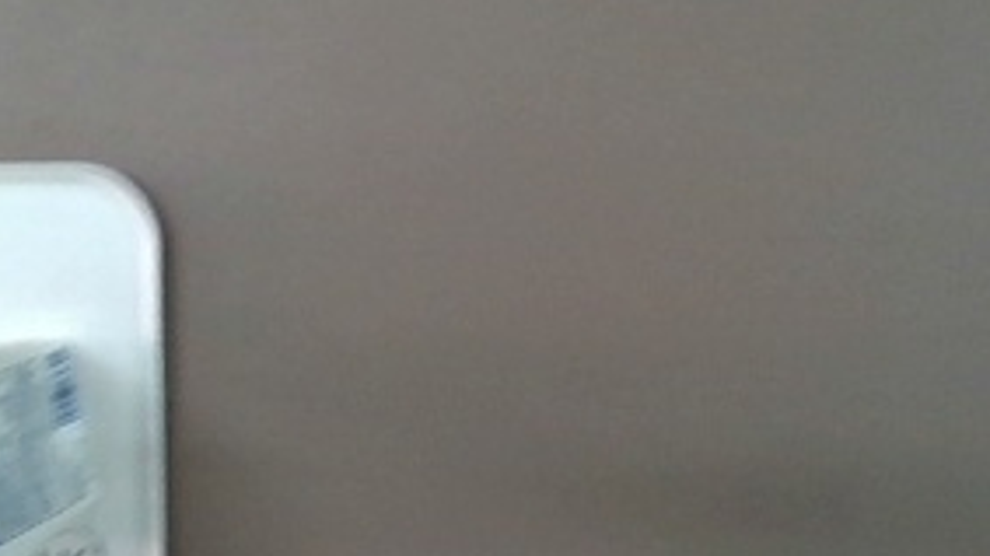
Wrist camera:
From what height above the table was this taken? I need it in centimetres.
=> 55.8 cm.
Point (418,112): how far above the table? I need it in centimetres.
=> 0.0 cm.
